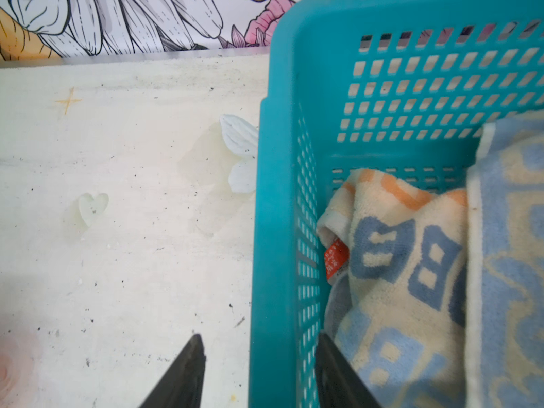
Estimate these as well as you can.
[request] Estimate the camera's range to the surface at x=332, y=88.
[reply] 6 in
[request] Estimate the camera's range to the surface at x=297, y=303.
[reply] 4 in
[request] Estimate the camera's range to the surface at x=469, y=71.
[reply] 6 in
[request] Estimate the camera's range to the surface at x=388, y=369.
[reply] 5 in
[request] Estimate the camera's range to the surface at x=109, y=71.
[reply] 11 in
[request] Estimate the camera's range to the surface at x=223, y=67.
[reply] 10 in
